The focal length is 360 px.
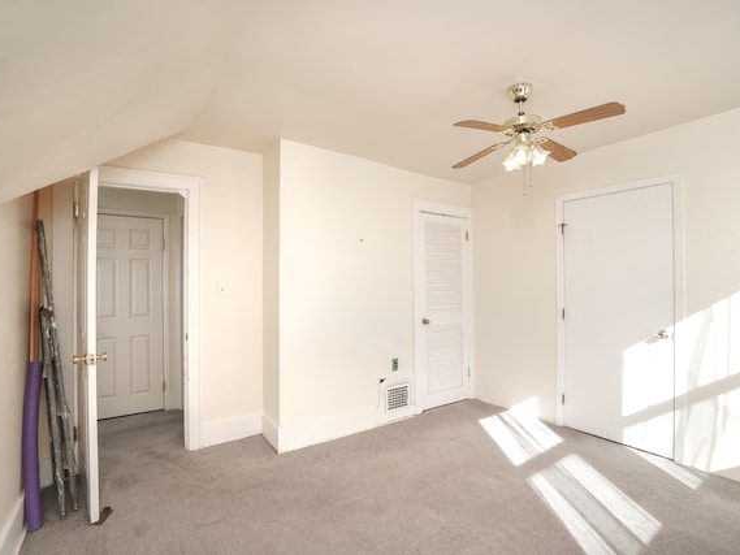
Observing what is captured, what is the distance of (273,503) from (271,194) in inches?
85.3

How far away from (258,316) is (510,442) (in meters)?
2.30

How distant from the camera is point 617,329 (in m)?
2.86

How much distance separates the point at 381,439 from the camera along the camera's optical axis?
296 cm

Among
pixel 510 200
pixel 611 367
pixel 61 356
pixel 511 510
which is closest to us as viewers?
pixel 511 510

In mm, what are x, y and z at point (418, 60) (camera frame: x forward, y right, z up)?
(1790, 240, 1073)

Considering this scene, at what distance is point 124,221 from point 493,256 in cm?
370

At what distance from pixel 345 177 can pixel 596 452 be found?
292 cm

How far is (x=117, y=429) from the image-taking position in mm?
3205

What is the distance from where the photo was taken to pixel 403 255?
3.49m

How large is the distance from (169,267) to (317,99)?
253 cm

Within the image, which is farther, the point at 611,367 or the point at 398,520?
the point at 611,367

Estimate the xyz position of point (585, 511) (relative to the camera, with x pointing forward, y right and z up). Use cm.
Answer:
(201, 121, -131)

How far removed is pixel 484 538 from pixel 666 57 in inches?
101

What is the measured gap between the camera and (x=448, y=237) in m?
3.82

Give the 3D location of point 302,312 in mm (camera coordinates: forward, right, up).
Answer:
(2863, -527, -275)

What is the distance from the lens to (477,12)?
4.80 ft

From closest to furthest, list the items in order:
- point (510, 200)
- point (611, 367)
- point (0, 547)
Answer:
1. point (0, 547)
2. point (611, 367)
3. point (510, 200)

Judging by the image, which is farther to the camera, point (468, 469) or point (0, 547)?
point (468, 469)

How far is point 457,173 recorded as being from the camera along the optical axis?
142 inches

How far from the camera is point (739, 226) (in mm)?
2291

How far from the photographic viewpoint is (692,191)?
2.49 meters

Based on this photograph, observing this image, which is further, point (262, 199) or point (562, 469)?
point (262, 199)
